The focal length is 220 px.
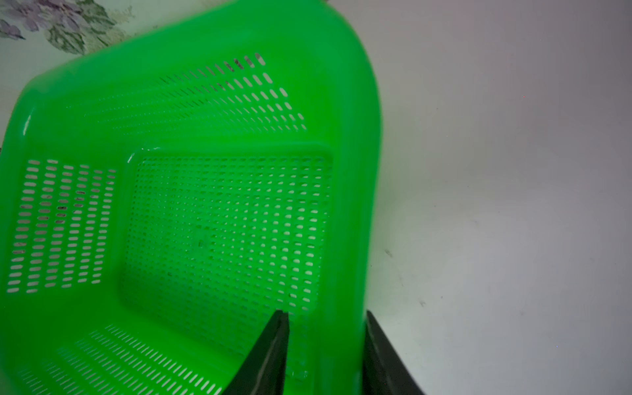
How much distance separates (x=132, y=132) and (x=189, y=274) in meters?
0.157

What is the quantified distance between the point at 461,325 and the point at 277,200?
15.6cm

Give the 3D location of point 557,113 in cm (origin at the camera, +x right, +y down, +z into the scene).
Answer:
(13.7, -4.4, 12.7)

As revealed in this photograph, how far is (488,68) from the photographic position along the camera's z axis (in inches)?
5.60

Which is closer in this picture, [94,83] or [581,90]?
[581,90]

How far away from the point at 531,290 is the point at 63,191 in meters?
0.425

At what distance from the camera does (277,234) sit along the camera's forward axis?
0.194 m

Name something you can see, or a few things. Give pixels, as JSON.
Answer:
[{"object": "green basket", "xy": [352, 170]}]

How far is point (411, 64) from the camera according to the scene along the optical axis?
16.2 cm

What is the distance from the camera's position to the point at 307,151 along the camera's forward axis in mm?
185

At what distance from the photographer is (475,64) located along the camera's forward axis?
0.478ft

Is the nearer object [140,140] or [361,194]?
[361,194]

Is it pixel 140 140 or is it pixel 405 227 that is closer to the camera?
pixel 405 227

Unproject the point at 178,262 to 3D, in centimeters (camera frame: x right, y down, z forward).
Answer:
(-15.3, 6.8, 24.3)

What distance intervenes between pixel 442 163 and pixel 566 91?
0.072 m

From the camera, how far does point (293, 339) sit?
0.178 metres

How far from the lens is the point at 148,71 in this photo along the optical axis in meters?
0.141

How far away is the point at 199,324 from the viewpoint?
8.78 inches
